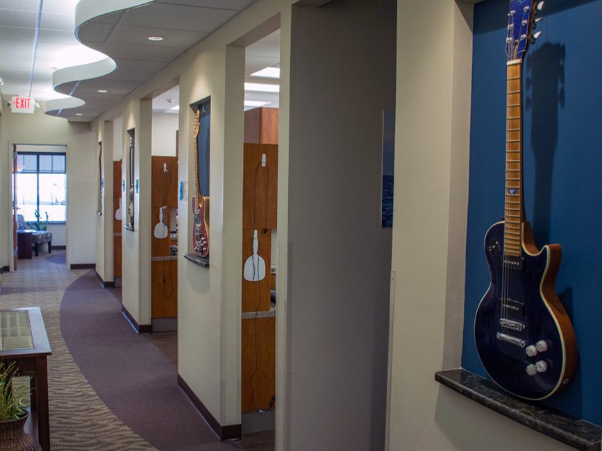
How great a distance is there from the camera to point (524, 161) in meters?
2.01

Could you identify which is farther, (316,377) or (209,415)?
(209,415)

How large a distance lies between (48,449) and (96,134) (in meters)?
9.26

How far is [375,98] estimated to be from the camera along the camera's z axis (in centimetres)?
370

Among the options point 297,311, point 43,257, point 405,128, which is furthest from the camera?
point 43,257

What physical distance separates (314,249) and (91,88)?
16.8ft

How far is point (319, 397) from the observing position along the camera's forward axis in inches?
143

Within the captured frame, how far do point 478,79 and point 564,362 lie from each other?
0.99 meters

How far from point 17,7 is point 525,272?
16.4ft

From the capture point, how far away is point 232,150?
14.8ft

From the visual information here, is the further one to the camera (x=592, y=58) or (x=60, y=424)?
(x=60, y=424)

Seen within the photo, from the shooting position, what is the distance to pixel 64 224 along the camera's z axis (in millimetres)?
17048

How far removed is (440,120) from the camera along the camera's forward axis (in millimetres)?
2272

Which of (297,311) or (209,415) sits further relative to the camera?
(209,415)

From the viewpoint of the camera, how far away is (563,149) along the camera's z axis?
1.87 meters

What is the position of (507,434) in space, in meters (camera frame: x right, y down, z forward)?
(0.63, 0.64, 1.97)

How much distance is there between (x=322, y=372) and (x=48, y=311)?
6.17 metres

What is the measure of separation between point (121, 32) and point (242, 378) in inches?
103

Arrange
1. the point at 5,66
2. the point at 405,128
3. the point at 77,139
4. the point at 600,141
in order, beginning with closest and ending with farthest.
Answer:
1. the point at 600,141
2. the point at 405,128
3. the point at 5,66
4. the point at 77,139

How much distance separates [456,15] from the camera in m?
2.23

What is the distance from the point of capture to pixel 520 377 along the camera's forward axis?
1922mm

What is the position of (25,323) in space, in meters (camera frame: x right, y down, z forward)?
(-1.87, 0.67, 4.42)

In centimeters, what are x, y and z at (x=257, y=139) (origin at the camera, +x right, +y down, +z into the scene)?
(-35, -71, 531)
